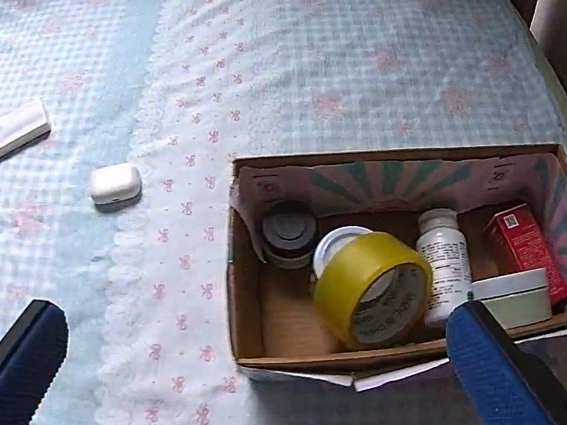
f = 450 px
> If pixels are streamed from the bottom row upward, does the white bottle at (442, 241) arrive before the yellow tape roll?
no
> With y measured downward from the top of the image, whose center has the lower y number, the white bottle at (442, 241) or the yellow tape roll?
the white bottle
> Suppose the picture is rotated 270 degrees clockwise. Is the white bottle at (442, 241) then in the bottom or top half?
top
